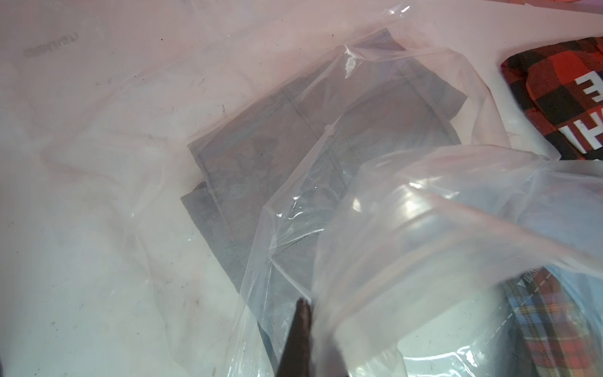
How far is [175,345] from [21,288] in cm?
15.6

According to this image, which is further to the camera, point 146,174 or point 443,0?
point 443,0

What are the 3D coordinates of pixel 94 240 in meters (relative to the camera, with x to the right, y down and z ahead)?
(-0.210, 0.048, 0.263)

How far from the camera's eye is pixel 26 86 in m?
0.289

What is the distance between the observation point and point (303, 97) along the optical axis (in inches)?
11.36

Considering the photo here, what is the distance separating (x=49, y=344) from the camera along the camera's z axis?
0.801 ft

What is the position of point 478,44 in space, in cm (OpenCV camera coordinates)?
(25.9, -19.8, 34.7)

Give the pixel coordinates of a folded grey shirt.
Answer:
[298, 140]

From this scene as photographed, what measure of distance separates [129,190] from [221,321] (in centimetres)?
16.1

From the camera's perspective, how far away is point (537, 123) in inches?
12.54

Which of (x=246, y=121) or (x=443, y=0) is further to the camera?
(x=443, y=0)

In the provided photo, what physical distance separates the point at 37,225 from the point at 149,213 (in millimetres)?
107

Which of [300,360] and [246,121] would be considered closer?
[300,360]

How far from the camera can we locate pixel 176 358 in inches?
9.75

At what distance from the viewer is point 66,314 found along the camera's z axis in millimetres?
249

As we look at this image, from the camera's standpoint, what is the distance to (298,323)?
8.1 centimetres

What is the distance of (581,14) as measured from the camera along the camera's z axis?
37.6cm

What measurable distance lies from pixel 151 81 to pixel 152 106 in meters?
0.033
